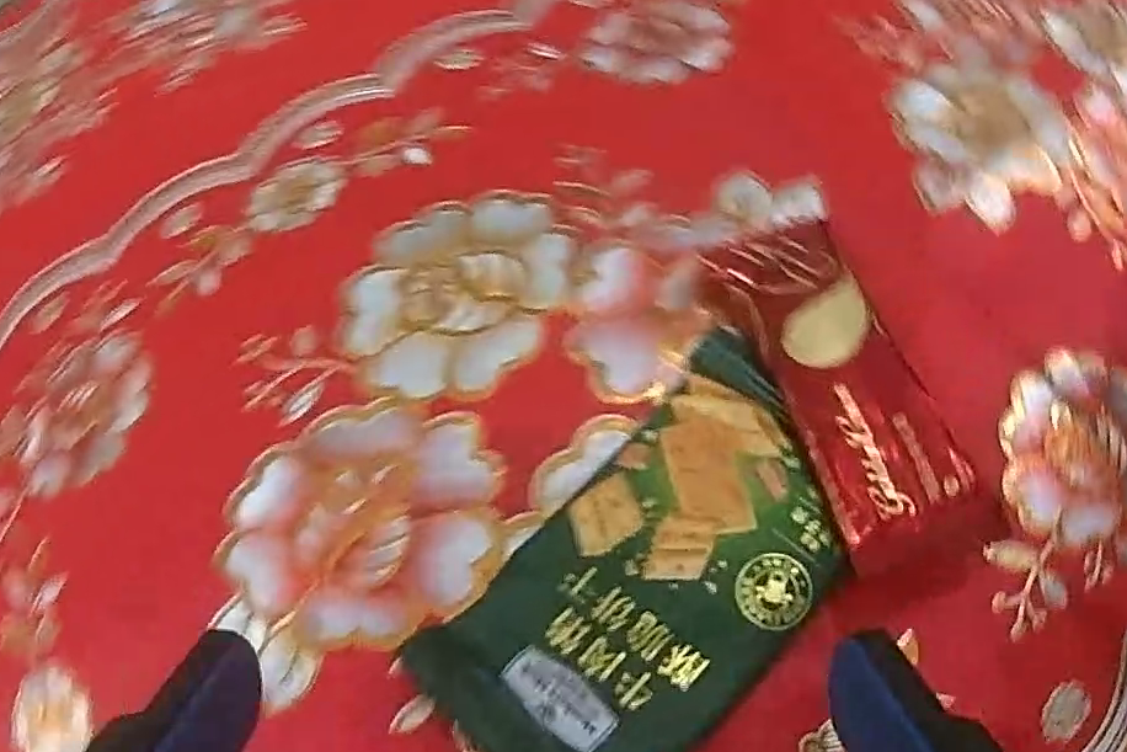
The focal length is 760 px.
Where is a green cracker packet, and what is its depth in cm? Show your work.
Location: (665, 587)
Opposite edges: (567, 505), (750, 683)
Apparent size = √((750 - 567)² + (683 - 505)²) = 255 px
True size ≈ 4.7 cm
Depth = focal length × true size / apparent size = 760 × 4.7 / 255 = 14.0 cm
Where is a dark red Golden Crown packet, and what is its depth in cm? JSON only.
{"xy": [904, 492], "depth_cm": 12.7}
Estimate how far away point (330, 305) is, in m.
0.18
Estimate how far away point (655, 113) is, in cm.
19.6
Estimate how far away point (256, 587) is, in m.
0.15
